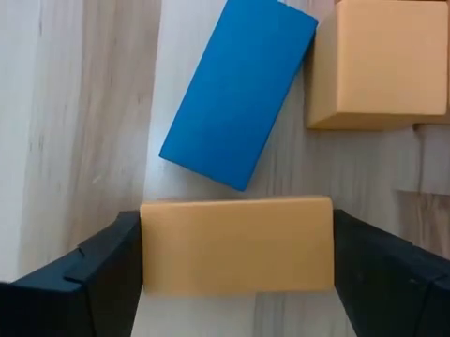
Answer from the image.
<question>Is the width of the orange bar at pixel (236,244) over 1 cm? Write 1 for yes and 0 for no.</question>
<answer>1</answer>
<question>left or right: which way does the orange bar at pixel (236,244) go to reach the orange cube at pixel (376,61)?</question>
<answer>Right</answer>
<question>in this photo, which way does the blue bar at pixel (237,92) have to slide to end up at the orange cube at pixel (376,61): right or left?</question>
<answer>Right</answer>
